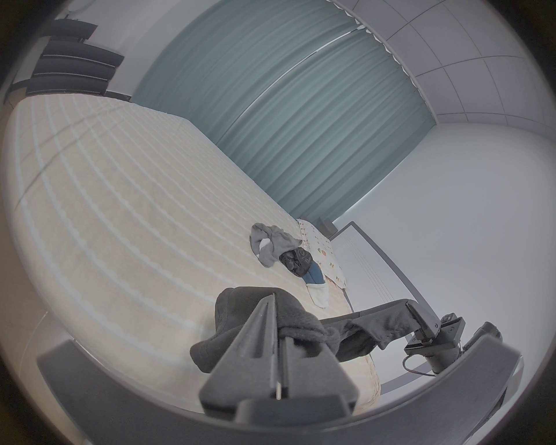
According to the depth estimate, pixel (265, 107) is 1350 millimeters from the camera.
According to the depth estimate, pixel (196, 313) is 260 millimeters from the camera.
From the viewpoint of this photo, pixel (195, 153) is 774 millimeters away.
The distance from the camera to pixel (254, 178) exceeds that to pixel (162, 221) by 1338 millimeters.
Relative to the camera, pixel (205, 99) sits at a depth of 1285 millimeters.
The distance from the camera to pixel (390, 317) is 158 millimeters.
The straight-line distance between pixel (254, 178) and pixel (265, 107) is 797 millimeters.
